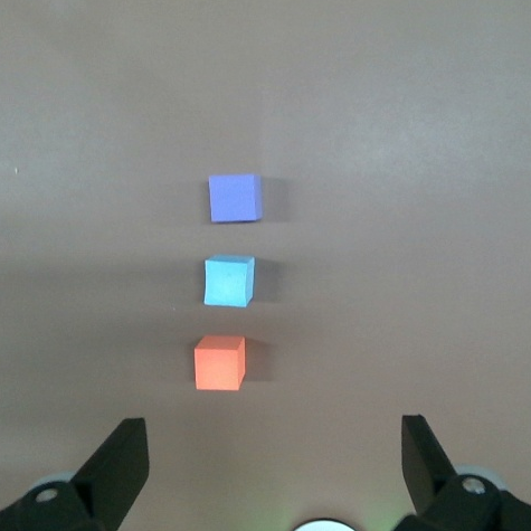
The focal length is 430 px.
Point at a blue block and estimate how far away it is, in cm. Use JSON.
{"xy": [235, 195], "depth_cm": 57.4}
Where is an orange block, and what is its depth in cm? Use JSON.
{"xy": [219, 354], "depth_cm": 61.6}
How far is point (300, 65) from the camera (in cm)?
59.5
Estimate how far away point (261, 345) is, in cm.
67.1
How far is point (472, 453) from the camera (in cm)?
67.9
